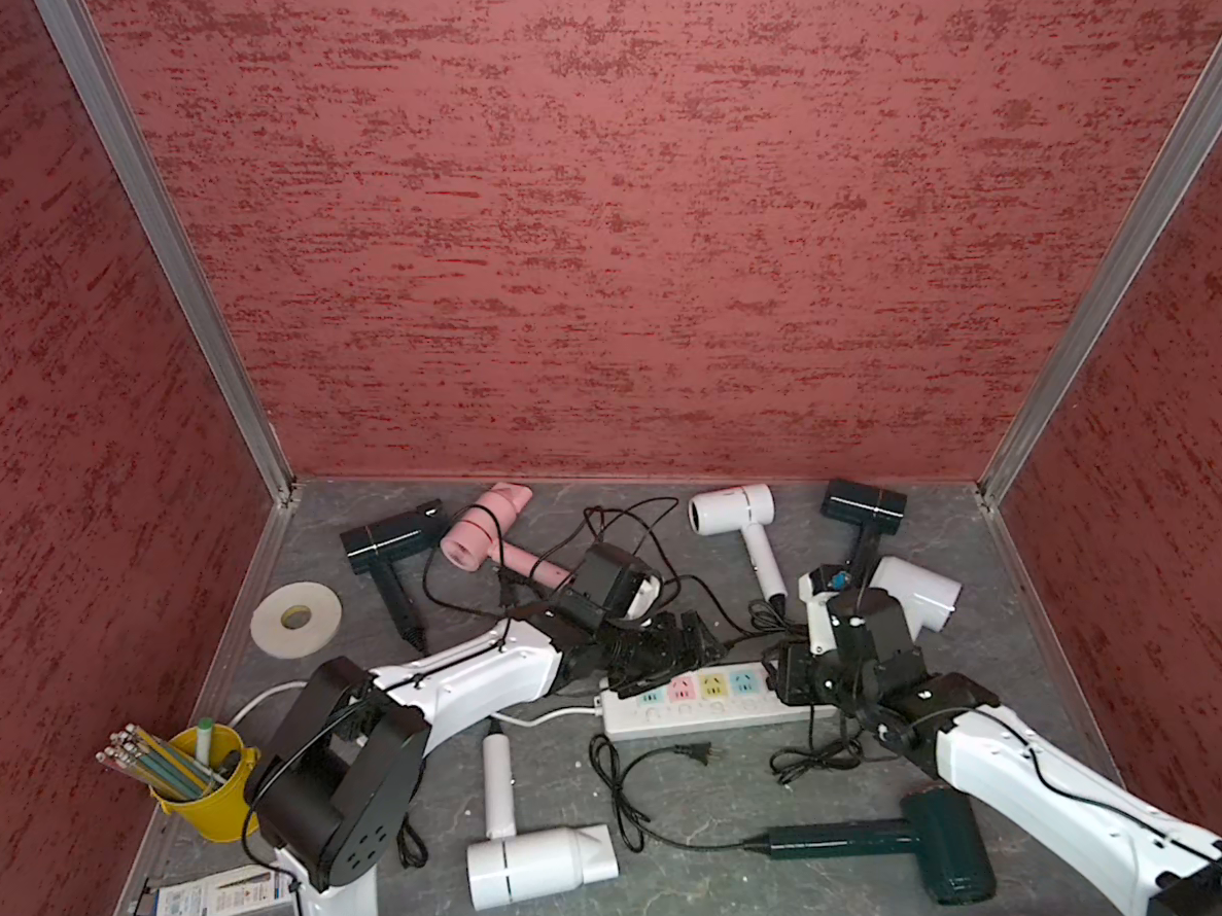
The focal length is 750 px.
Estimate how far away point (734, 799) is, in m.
0.903
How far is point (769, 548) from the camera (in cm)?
111.0
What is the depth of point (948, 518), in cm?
118.8
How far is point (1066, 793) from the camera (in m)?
0.505
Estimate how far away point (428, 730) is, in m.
0.497
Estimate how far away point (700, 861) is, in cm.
85.4
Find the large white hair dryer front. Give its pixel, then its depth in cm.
(513, 864), 77.8 cm
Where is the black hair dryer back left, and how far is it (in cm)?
(377, 547), 107.4 cm
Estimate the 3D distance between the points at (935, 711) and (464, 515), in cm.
72.2
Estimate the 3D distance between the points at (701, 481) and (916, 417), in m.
0.349
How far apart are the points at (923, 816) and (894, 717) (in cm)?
29.9
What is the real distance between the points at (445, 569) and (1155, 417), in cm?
95.8
